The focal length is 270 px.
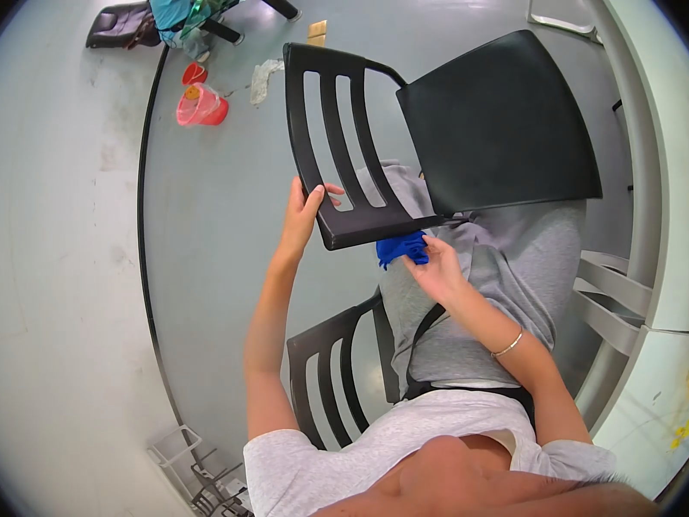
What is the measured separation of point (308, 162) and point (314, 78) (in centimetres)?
16.5

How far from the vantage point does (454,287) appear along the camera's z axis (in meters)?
0.376

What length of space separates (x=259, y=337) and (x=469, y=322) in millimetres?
320

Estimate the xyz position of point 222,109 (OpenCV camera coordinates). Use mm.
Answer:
(-716, -888, 1270)

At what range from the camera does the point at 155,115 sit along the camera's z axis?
64.08 inches

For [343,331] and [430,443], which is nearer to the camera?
[430,443]

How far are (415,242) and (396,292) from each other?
5.44 inches

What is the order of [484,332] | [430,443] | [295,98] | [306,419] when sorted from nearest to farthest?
[430,443], [484,332], [295,98], [306,419]

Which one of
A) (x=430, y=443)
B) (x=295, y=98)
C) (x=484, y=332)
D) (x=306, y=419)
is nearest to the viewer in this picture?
(x=430, y=443)

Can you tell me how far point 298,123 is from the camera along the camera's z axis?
395 mm

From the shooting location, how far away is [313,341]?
43.7cm

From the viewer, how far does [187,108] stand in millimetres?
1177

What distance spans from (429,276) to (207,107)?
1.443 meters

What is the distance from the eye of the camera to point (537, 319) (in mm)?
393

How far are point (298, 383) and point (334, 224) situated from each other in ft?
0.932

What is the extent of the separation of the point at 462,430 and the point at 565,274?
0.372 m

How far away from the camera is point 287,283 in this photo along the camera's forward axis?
387mm

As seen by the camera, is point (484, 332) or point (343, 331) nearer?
point (484, 332)

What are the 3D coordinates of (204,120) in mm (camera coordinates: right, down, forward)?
(-870, -871, 1331)

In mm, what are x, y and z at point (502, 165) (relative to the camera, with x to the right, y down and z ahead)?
(338, -197, 467)

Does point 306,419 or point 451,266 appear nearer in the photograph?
point 451,266

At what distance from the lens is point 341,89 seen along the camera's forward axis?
1.402 ft

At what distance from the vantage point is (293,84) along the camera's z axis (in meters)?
0.373
